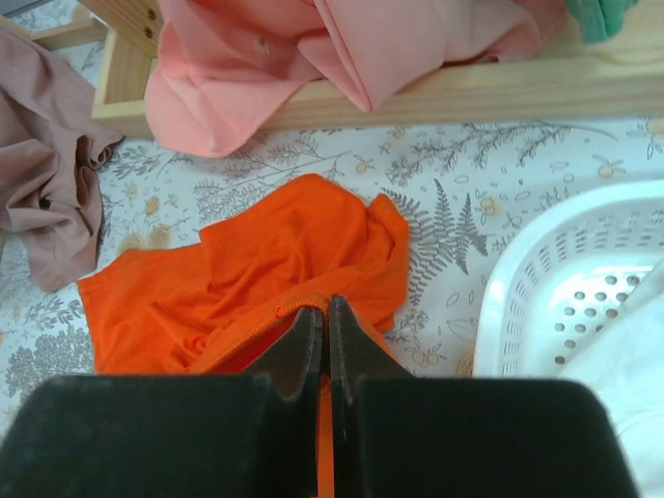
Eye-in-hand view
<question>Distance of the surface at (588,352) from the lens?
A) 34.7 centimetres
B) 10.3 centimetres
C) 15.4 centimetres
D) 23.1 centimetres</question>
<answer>D</answer>
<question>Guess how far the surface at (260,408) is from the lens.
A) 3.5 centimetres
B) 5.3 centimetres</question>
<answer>A</answer>
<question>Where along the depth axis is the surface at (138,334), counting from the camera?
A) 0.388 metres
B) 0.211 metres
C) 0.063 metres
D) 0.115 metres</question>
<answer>A</answer>
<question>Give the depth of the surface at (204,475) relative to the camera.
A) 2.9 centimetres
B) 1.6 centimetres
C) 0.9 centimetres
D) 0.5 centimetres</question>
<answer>A</answer>
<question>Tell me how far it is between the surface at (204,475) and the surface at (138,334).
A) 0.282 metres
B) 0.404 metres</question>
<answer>B</answer>
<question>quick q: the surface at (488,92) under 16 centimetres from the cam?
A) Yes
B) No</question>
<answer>B</answer>
